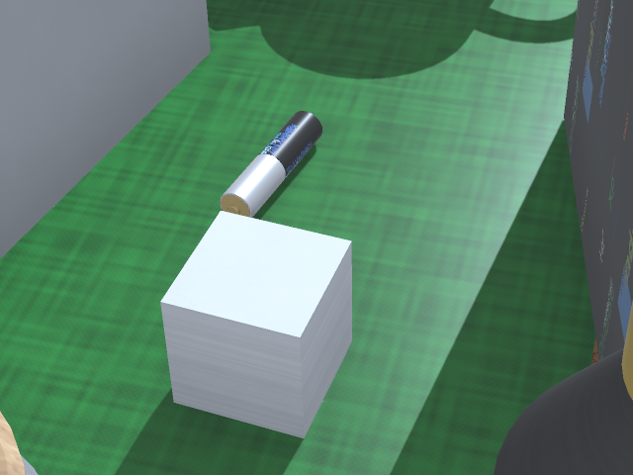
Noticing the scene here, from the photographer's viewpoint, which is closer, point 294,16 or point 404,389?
point 404,389

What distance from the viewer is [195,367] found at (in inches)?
12.77

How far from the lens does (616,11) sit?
326 mm

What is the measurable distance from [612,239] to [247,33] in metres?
0.18

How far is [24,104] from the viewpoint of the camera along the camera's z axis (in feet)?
1.20

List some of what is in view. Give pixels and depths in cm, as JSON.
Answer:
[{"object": "block", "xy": [259, 322], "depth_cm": 30.8}]

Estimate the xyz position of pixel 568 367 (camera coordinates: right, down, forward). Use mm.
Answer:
(63, 33, 342)

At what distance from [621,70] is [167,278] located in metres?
0.13

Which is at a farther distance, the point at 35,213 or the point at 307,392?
the point at 35,213

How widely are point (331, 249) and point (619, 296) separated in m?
0.07

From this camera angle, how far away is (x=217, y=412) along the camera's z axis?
332mm

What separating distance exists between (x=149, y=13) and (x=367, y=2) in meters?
0.09

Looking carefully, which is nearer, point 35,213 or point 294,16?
point 35,213

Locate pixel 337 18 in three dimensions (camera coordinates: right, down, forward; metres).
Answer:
(0.007, -0.075, 0.467)

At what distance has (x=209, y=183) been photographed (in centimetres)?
40.1

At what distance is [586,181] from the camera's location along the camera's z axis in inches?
14.62

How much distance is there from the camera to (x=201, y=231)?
385 millimetres

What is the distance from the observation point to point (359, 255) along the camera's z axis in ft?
1.23
